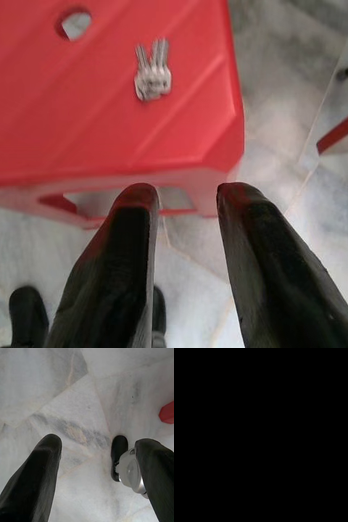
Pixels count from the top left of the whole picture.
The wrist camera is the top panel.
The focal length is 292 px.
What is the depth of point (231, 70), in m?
0.233
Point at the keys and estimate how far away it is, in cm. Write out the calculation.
Position in the image: (152, 70)
Endpoints: (137, 71), (168, 68)
Size in pixels = sqrt((168 - 137)**2 + (71 - 68)**2) = 31 px
Actual size ~ 2.5 cm
Distance = focal length * actual size / size in pixels = 292 * 2.5 / 31 = 23.5 cm
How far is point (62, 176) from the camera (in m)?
0.228
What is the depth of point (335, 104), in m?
0.681
